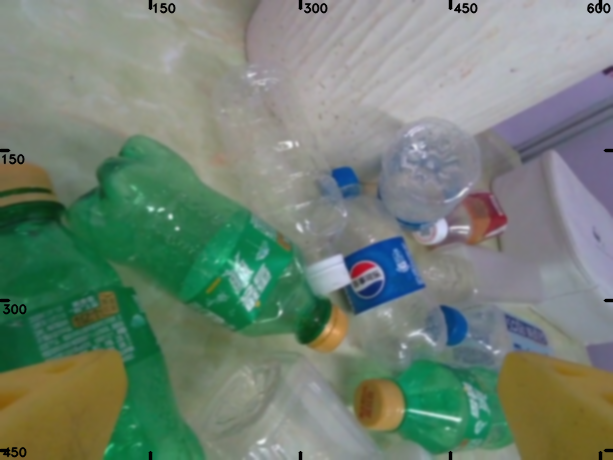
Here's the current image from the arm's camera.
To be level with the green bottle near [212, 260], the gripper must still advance 78 millimetres.
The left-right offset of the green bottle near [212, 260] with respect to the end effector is 47 millimetres left.
